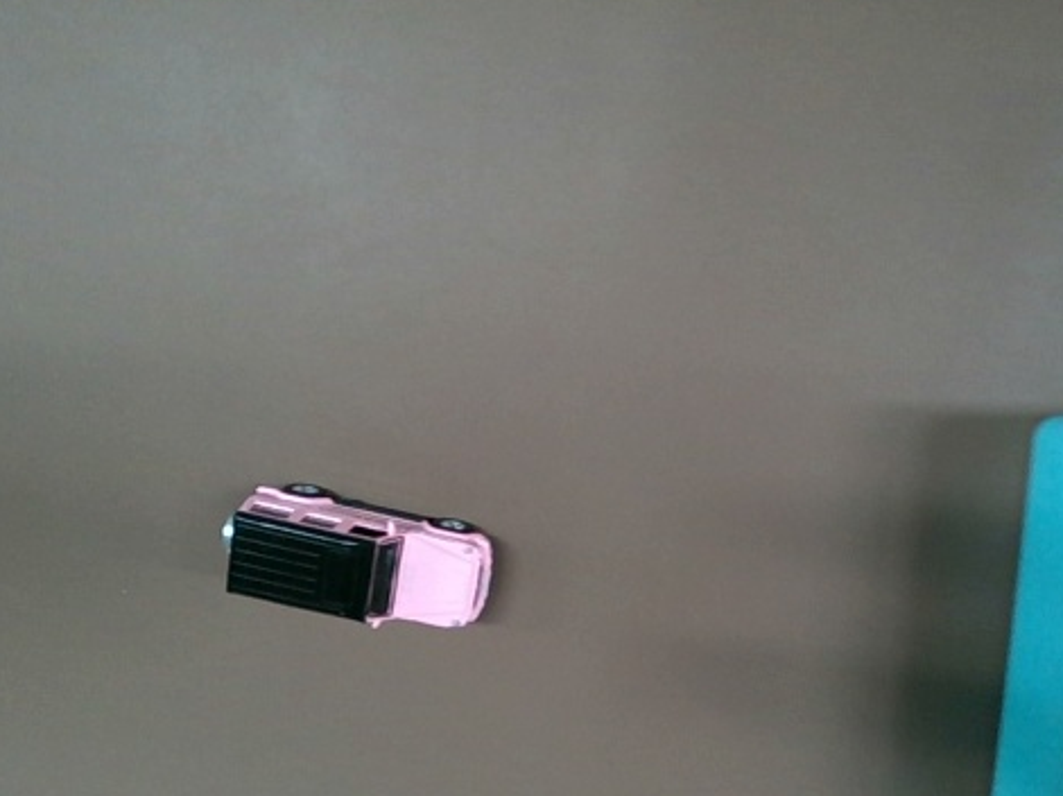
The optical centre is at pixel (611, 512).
What is the camera-relative position of the toy car, in cm, with the axes x right, y down, z forward?
Answer: (-13.8, 1.7, 40.4)
